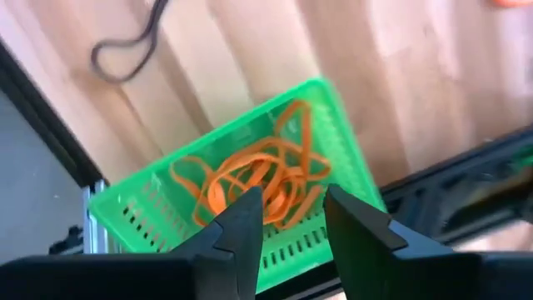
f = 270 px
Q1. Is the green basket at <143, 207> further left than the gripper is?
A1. yes

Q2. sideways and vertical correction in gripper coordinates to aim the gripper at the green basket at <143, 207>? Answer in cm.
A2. Go 9.9 centimetres to the left and 4.7 centimetres down.

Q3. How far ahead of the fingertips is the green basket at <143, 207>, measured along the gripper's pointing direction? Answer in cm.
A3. I'd say 6.4 centimetres.

